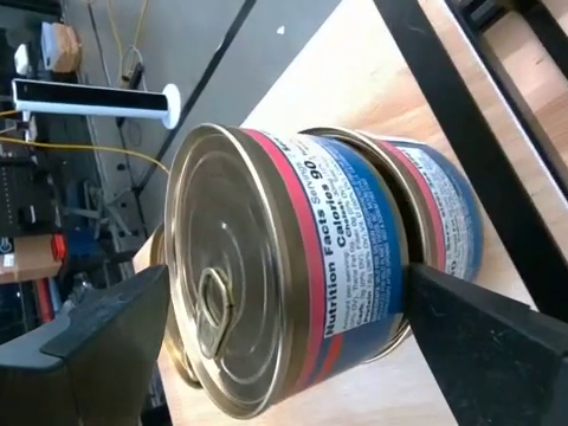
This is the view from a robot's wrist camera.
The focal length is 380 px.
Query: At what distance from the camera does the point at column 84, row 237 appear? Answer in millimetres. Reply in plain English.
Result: The distance between the lens and the point at column 84, row 237 is 2723 millimetres.
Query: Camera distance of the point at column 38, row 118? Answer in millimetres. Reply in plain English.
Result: The distance between the lens and the point at column 38, row 118 is 2140 millimetres.
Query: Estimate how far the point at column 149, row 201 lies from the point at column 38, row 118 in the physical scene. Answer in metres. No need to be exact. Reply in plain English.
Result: As the crow flies, the point at column 38, row 118 to the point at column 149, row 201 is 1.00 metres.
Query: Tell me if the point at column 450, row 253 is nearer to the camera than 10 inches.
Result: Yes.
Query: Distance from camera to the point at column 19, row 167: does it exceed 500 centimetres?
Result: No.
